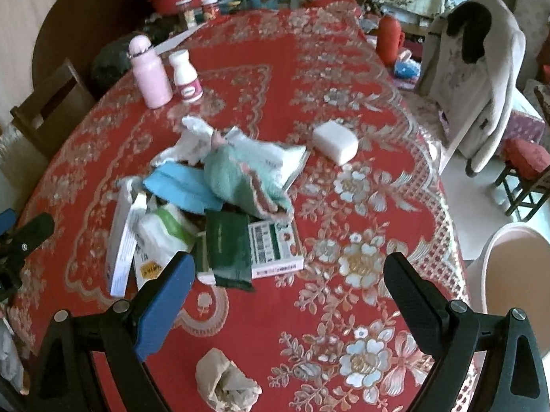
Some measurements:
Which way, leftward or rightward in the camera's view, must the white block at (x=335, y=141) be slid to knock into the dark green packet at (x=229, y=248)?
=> leftward
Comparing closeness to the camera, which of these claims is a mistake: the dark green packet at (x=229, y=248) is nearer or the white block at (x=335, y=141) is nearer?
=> the white block is nearer
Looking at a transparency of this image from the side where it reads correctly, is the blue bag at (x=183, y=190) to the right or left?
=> left
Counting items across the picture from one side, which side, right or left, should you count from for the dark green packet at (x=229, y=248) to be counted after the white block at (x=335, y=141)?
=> right
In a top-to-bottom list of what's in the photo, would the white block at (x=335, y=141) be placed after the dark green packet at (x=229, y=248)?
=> no
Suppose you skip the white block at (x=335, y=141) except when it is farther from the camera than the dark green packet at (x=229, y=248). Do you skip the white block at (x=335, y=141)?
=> no
